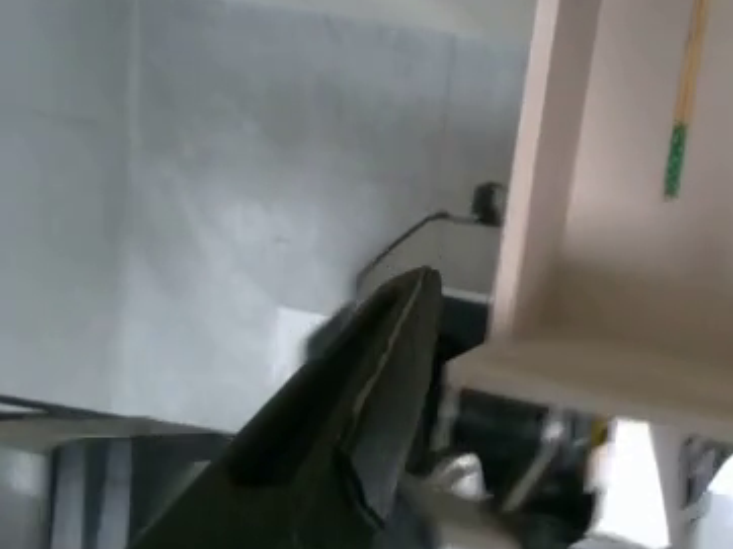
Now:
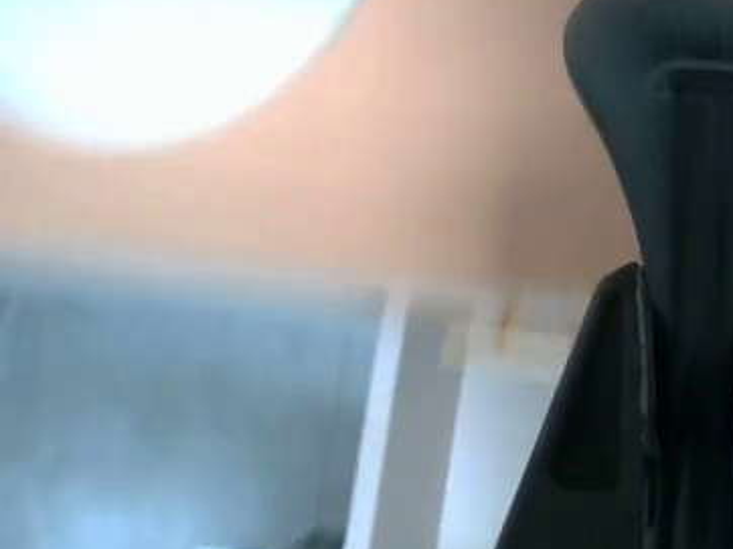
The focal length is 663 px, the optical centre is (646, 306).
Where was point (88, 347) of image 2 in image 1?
[213, 50]
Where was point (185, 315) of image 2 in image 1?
[299, 21]
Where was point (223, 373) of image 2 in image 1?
[339, 81]
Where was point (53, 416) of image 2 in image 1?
[189, 116]
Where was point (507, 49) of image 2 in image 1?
out of view
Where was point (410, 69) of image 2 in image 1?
out of view
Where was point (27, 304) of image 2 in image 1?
[152, 5]
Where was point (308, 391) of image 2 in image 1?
[419, 102]
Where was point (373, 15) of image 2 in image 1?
out of view
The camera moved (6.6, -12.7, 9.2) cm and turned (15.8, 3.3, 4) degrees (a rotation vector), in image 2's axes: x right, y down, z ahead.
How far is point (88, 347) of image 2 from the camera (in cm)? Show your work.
Match in image 1: (213, 50)
Lens distortion: too large to triangulate
Estimated depth ≈ 97.9 cm
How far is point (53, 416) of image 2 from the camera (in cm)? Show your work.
Match in image 1: (189, 116)
Lens distortion: too large to triangulate
Estimated depth ≈ 99.3 cm
